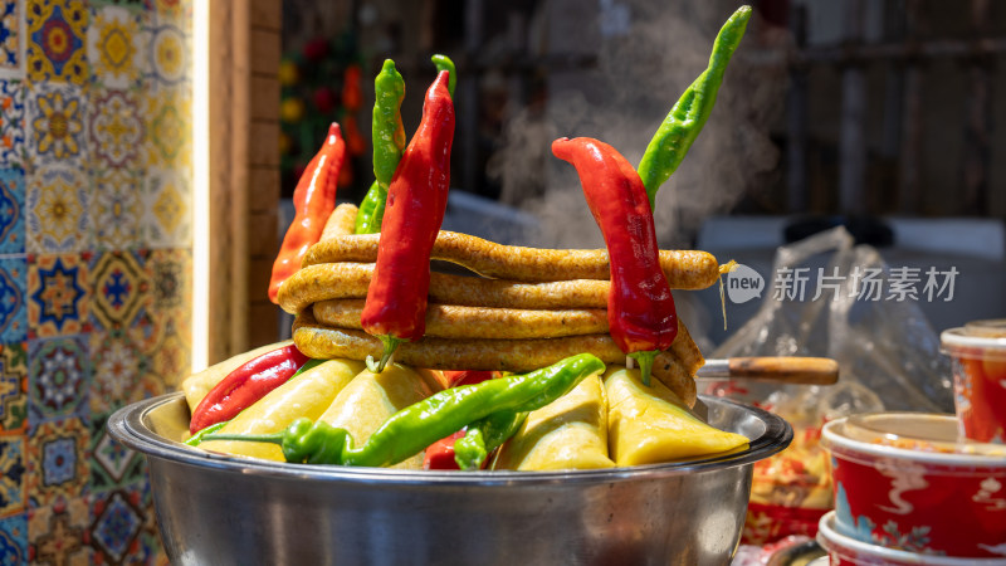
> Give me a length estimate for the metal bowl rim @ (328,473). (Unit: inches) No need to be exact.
About 13 in, I think.
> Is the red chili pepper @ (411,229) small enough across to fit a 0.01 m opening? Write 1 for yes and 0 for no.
0
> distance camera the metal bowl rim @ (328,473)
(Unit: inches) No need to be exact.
Somewhere near 26 in.
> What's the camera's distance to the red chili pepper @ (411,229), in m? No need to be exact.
About 0.76 m.
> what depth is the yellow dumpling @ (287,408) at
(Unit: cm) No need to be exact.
Its depth is about 76 cm.
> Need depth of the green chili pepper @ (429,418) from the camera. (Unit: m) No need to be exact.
The green chili pepper @ (429,418) sits about 0.72 m away.
